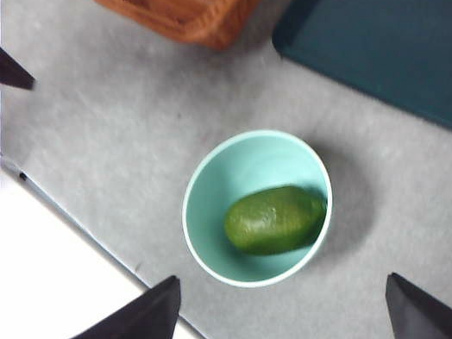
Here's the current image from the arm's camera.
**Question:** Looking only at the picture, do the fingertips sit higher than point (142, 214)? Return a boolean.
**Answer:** false

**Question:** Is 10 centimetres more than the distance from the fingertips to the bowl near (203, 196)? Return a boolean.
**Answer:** false

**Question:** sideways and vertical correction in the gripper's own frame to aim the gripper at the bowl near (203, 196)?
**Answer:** left: 6.7 centimetres, then down: 4.6 centimetres

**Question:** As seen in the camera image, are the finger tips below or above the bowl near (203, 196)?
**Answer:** below

